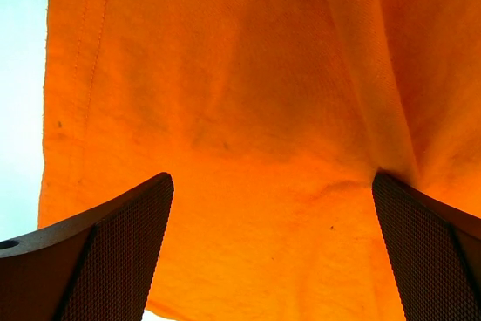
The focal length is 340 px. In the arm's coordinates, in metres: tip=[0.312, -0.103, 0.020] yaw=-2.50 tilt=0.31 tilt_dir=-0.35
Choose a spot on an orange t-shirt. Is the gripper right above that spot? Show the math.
Orange t-shirt: at (266, 66)
Spot straight below the gripper: (275, 171)
Offset right in the picture ≈ -0.002 m
Offset up in the picture ≈ 0.050 m
Picture right, in the arm's axes = (cos(yaw), sin(yaw)) = (cos(-2.50), sin(-2.50)) = (-0.801, -0.598)
Picture up, in the arm's axes = (-sin(yaw), cos(yaw)) = (0.598, -0.801)
Move = offset right × picture right + offset up × picture up = -0.002 × (-0.801, -0.598) + 0.050 × (0.598, -0.801) = (0.032, -0.039) m
Target = tip + move = (0.312, -0.103) + (0.032, -0.039) = (0.344, -0.142) m
Length of the move = √(0.032² + (-0.039)²) = 0.050 m
Lined up (within 0.02 m)? 0.050 ≥ 0.02, so no
